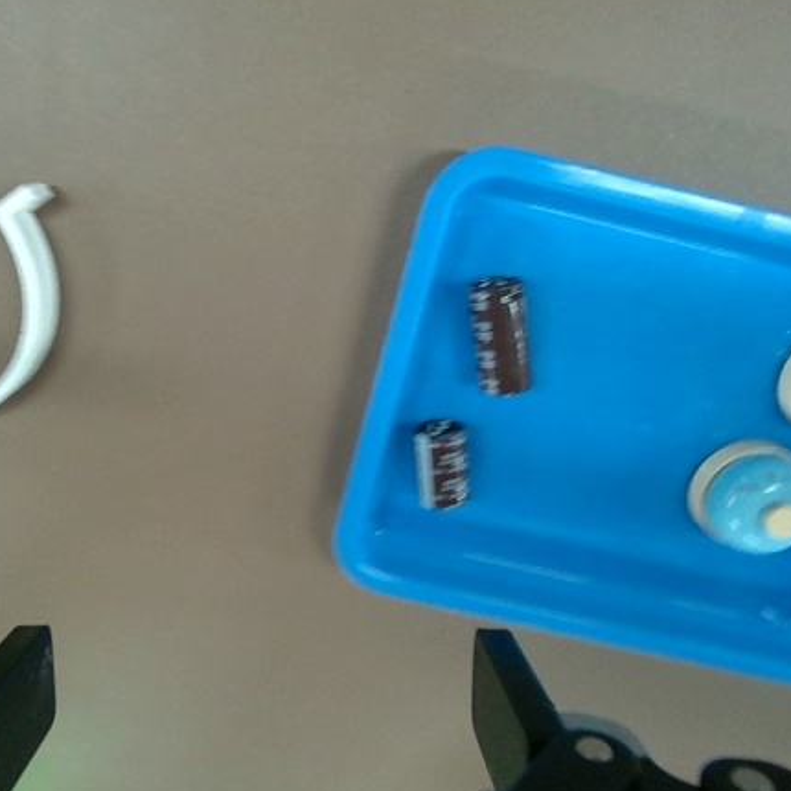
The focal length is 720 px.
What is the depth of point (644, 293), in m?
0.399
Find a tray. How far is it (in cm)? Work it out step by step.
Pixel: (672, 298)
Endpoints: (596, 638), (702, 195)
Size in pixels = sqrt((702 - 596)^2 + (638 - 195)^2) = 456 px
True size: about 26.4 cm
Depth = focal length * true size / size in pixels = 720 * 26.4 / 456 = 41.7 cm
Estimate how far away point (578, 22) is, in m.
0.361
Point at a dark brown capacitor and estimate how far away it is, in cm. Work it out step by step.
Pixel: (495, 297)
Endpoints: (495, 277), (504, 395)
Size in pixels = sqrt((504 - 495)^2 + (395 - 277)^2) = 118 px
True size: about 6.4 cm
Depth = focal length * true size / size in pixels = 720 * 6.4 / 118 = 39.1 cm
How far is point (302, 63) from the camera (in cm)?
37.4
